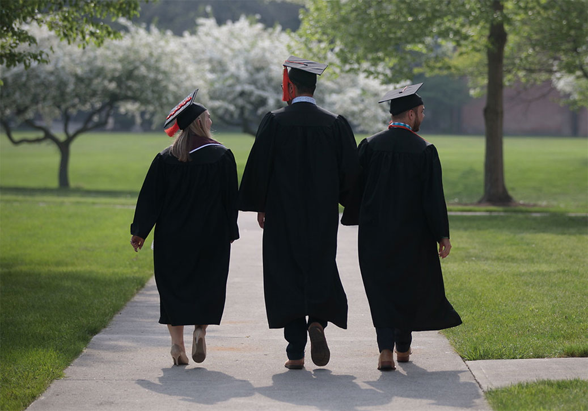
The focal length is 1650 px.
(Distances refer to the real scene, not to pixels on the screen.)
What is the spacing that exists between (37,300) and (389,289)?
608 cm

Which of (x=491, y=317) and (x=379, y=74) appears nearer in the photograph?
(x=491, y=317)

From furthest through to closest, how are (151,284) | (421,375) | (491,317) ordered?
(151,284)
(491,317)
(421,375)

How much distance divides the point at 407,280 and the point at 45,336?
10.8 feet

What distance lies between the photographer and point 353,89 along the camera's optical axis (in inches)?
2682

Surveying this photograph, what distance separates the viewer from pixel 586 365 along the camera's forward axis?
10.4 m

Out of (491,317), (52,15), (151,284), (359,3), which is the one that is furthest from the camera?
(359,3)

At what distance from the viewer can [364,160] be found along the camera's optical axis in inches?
443

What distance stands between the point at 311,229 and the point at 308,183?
1.03 feet

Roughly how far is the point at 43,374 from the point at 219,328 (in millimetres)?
3500

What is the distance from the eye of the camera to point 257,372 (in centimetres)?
1076

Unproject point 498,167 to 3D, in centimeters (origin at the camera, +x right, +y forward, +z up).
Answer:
(504, 4069, 93)

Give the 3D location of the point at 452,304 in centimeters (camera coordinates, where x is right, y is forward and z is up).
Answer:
(146, 1522, -91)

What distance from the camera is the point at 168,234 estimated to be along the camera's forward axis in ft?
37.2

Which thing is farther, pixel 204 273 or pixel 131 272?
pixel 131 272

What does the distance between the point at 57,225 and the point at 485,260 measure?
1142 centimetres

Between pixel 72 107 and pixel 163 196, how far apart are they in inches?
1872

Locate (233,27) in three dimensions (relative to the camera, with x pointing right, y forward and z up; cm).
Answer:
(-264, 7244, 780)

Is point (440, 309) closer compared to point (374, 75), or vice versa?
point (440, 309)

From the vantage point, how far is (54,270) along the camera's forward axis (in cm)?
2025

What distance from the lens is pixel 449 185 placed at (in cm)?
5891

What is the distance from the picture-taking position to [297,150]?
35.8 feet

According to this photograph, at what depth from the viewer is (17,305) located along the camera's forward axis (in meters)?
15.7
